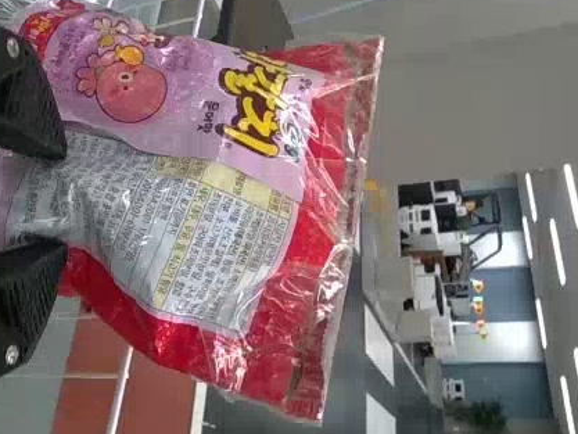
Of point (x=437, y=140) and point (x=526, y=58), the more remote from the camera is point (x=437, y=140).
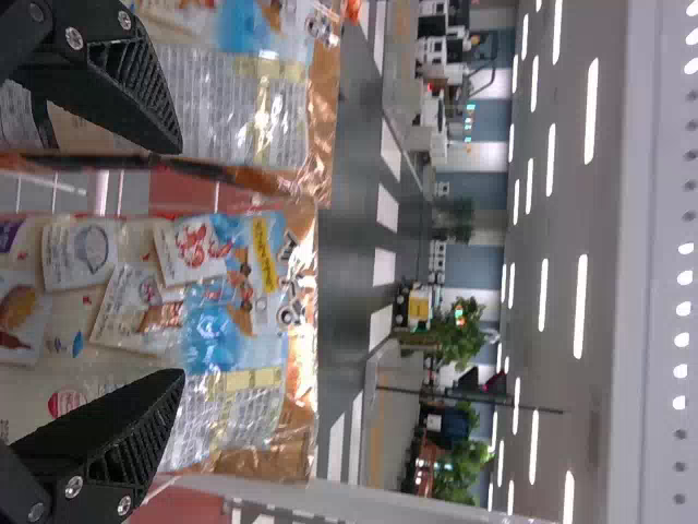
Of point (x=159, y=365) and point (x=70, y=156), the more remote from the camera is point (x=70, y=156).
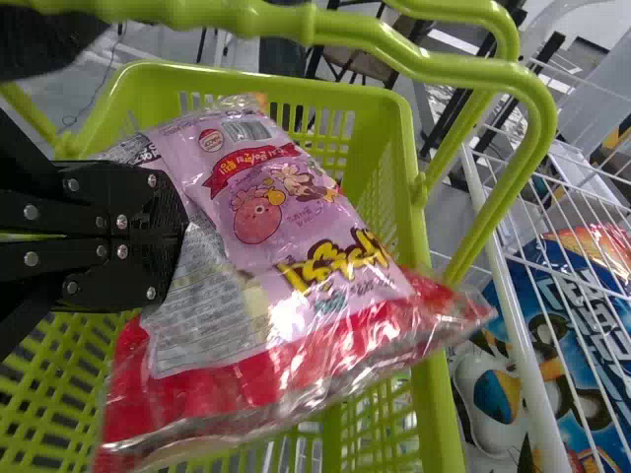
Of point (x=567, y=288) and point (x=174, y=209), the more remote from the camera is point (x=567, y=288).
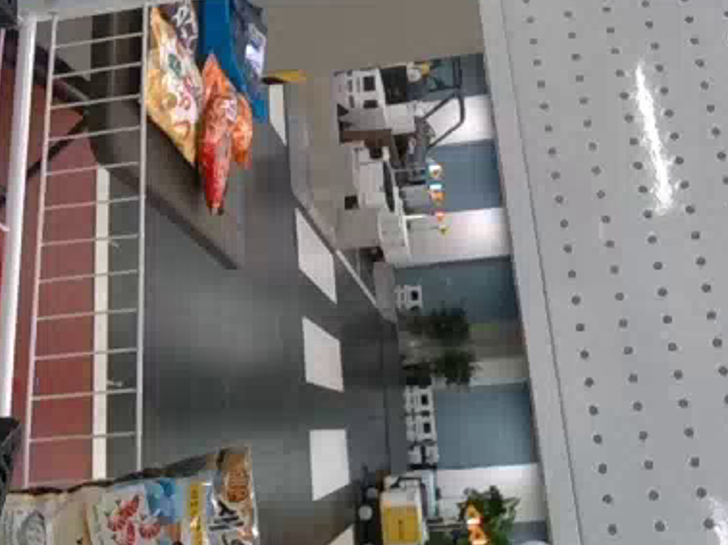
Of point (x=384, y=542) and point (x=665, y=27), the more remote from the camera is point (x=384, y=542).
